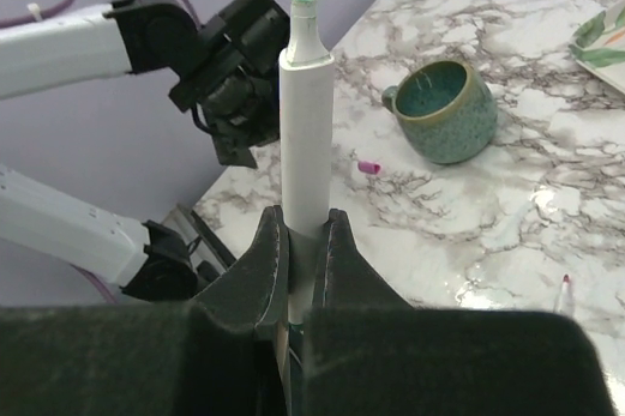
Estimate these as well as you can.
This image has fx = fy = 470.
Is the green glazed cup narrow enough to fit between the fingers when they open to 9 inches?
A: Yes
B: No

A: Yes

So if the green glazed cup at x=436, y=94 were to go to where the white pen at x=565, y=301 is, what's that move in the camera's left/right, up/down and forward/back?
A: left: 2.4 inches; up: 7.6 inches; back: 7.6 inches
B: left: 2.4 inches; down: 7.6 inches; back: 7.6 inches
C: right: 2.4 inches; up: 7.6 inches; back: 7.6 inches
D: right: 2.4 inches; down: 7.6 inches; back: 7.6 inches

D: right: 2.4 inches; down: 7.6 inches; back: 7.6 inches

